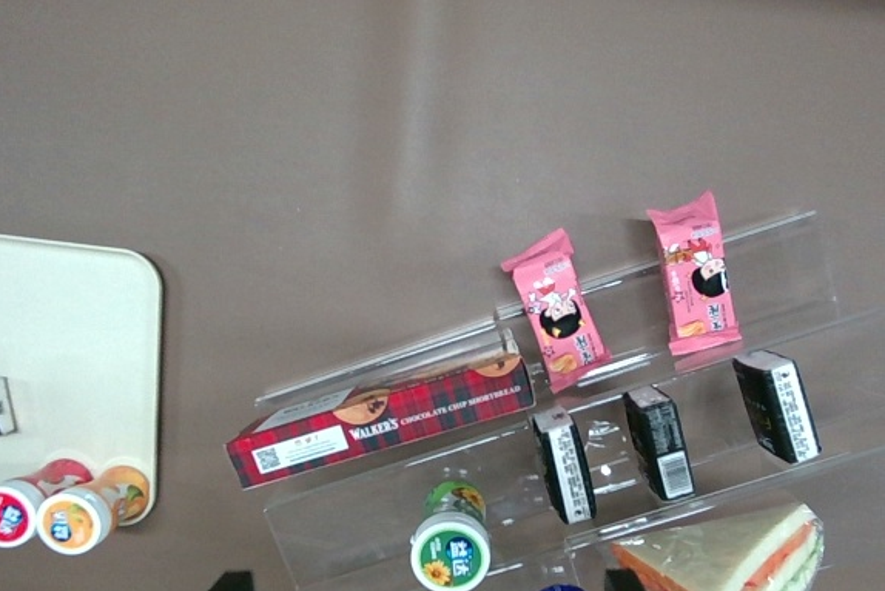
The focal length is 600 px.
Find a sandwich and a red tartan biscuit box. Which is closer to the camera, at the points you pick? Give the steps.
Sandwich: at (720, 579), depth ≈ 33.4 cm
Red tartan biscuit box: at (344, 425), depth ≈ 45.5 cm
Compare the depths: 33.4 < 45.5
Closer: sandwich
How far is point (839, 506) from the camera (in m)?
0.574
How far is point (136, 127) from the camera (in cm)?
52.6
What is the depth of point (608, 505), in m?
0.564
